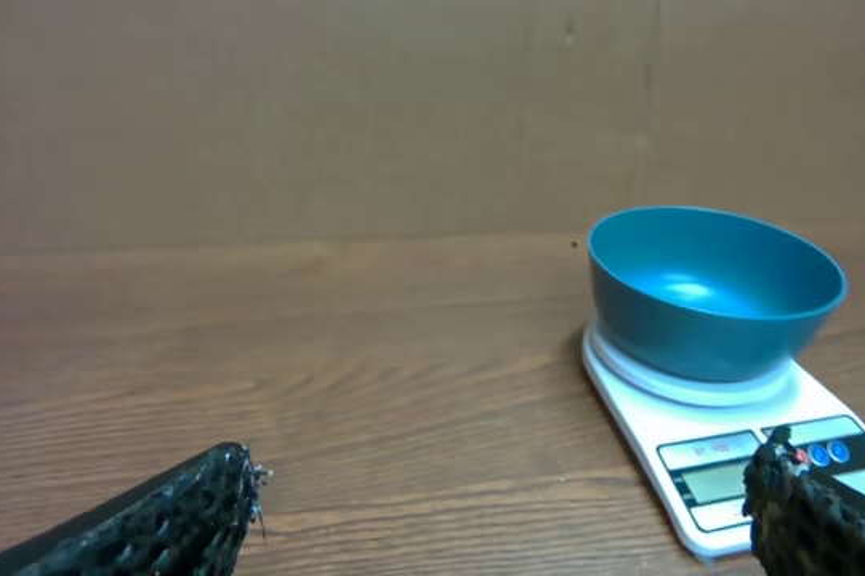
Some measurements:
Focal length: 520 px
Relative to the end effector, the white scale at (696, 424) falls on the right.
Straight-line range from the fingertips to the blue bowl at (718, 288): 377 mm.
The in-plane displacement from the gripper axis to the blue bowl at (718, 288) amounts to 173 mm right and 116 mm down.
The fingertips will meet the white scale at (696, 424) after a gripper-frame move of 117 mm right, 146 mm down and 183 mm forward.
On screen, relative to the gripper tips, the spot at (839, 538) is lower.
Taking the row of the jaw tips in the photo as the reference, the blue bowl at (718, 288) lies above it.
